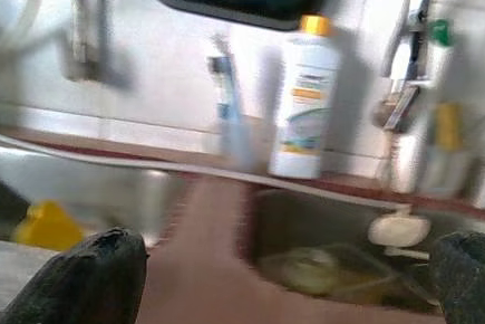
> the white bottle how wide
71 mm
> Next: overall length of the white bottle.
222 mm
